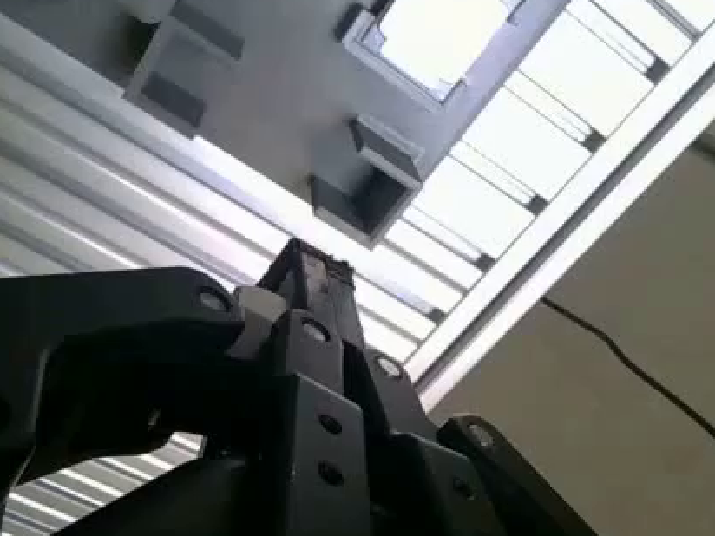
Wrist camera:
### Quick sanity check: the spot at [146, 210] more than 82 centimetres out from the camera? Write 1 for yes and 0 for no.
0

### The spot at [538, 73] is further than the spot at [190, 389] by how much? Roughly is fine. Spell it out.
twenty-three centimetres

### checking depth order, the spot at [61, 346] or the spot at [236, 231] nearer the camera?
the spot at [61, 346]

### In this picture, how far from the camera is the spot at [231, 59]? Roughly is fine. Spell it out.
twenty-seven centimetres

